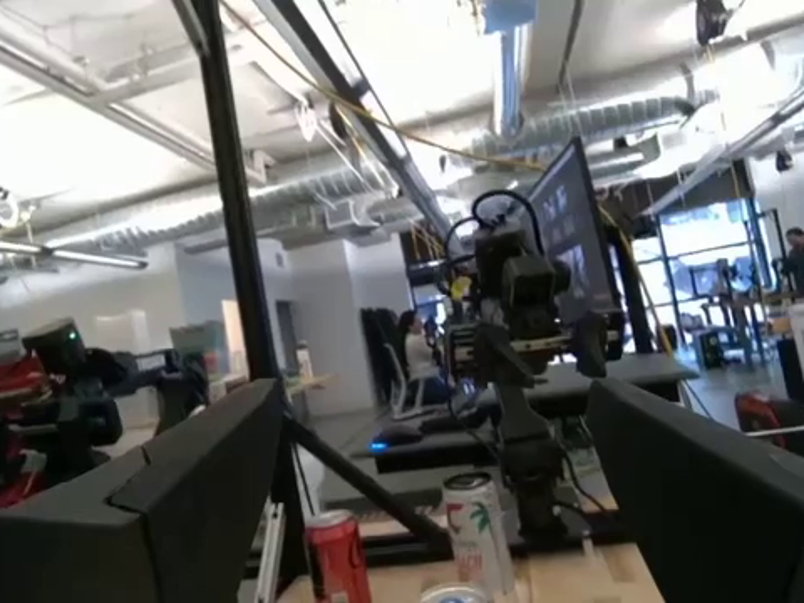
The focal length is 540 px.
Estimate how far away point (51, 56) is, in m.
2.896
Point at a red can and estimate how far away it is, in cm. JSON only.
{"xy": [332, 528], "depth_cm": 60.1}
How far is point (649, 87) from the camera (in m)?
4.123
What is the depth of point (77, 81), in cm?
307.3
